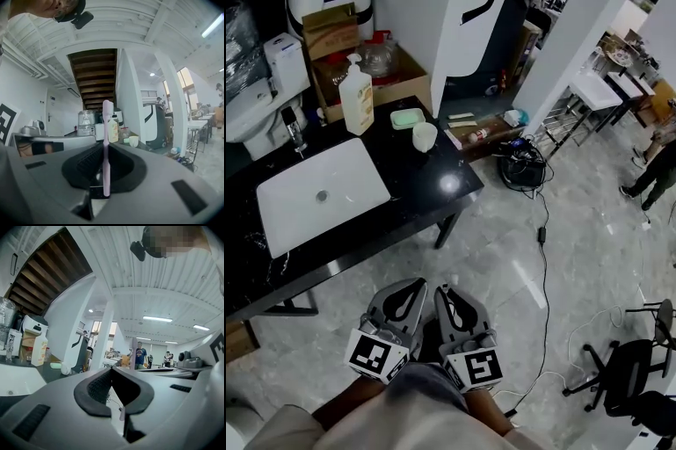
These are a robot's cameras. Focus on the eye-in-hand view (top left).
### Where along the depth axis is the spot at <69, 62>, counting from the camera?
49.9 in

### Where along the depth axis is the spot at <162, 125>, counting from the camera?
49.8 in

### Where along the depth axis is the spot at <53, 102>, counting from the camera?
83.3 in

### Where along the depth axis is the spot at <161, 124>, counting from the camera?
49.9 in

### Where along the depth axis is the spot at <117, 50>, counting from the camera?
54.3 in

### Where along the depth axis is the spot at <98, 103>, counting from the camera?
108.1 in

